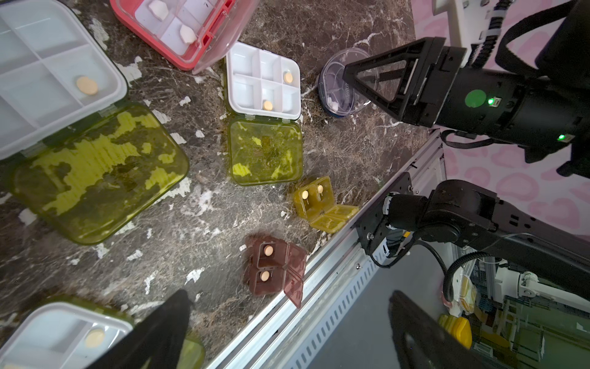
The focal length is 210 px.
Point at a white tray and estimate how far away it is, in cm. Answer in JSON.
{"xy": [257, 68], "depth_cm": 22.2}
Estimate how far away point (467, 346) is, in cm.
56.0
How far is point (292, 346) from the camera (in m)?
0.286
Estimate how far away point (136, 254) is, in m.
0.179
